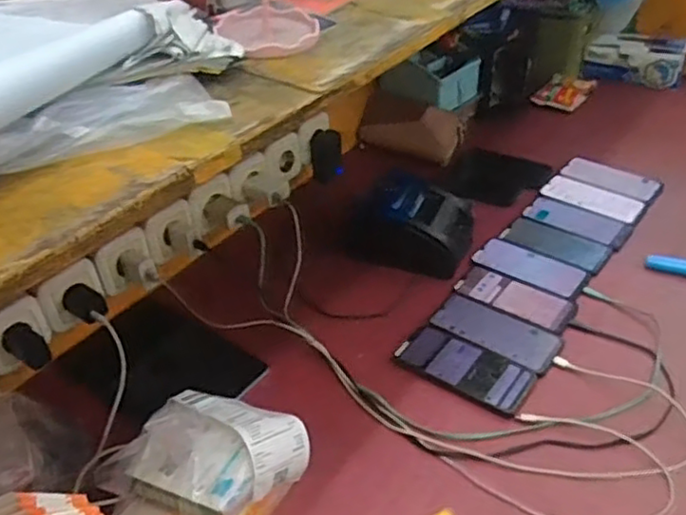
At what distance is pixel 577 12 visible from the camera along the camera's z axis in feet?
4.959

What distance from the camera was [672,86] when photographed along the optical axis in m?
1.516

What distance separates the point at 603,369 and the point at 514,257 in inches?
9.96

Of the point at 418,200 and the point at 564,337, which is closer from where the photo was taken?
the point at 564,337

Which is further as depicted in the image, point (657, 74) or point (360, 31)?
point (657, 74)

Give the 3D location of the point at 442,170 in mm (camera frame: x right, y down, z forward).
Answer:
(183, -160, 1211)

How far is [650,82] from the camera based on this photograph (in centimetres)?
148.6

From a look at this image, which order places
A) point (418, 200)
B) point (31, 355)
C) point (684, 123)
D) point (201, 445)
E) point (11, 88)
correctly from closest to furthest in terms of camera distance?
point (11, 88) → point (201, 445) → point (31, 355) → point (418, 200) → point (684, 123)

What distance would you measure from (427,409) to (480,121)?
2.608 ft

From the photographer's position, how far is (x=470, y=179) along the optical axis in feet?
3.973

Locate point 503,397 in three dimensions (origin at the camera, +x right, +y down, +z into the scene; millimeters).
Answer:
(195, 170, 799)

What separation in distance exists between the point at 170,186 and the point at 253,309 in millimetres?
589

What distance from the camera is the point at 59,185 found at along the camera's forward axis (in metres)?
0.445

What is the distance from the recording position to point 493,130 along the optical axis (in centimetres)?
141.3

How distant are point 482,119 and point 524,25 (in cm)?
21.6

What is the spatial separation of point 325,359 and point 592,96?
3.199 feet

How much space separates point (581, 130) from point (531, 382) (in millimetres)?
769

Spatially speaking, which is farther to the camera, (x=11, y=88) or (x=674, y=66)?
(x=674, y=66)

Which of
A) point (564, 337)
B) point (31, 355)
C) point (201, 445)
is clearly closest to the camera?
point (201, 445)

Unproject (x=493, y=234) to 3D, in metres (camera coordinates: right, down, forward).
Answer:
(0.246, -0.038, 1.074)

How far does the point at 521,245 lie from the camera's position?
1.051 m

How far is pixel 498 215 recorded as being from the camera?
3.723 ft

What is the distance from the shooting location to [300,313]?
38.67 inches
